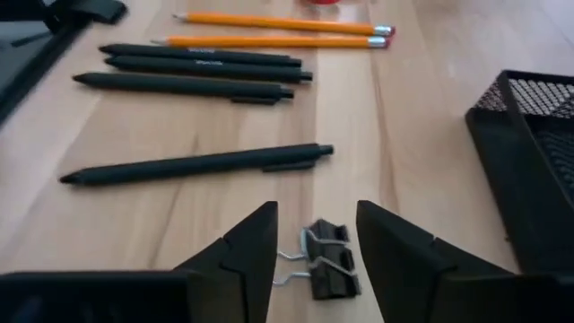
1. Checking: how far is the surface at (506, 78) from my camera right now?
It's 0.168 m away.
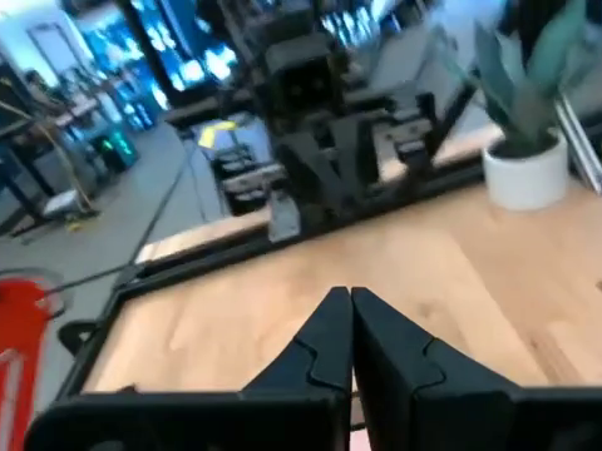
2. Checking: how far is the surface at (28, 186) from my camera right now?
It's 4.097 m away.
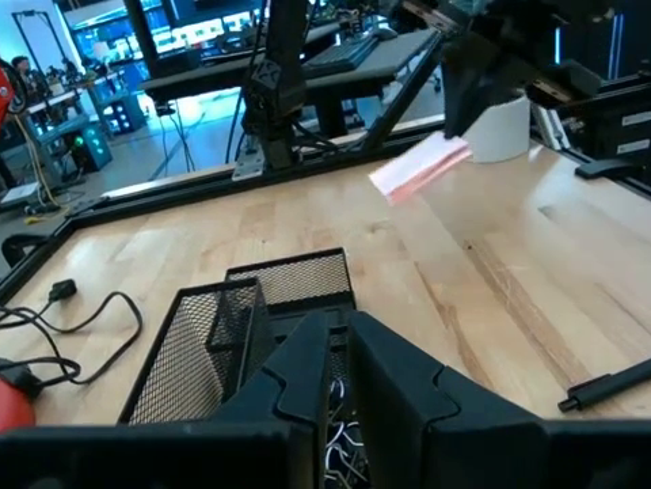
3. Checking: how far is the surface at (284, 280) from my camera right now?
It's 0.386 m away.
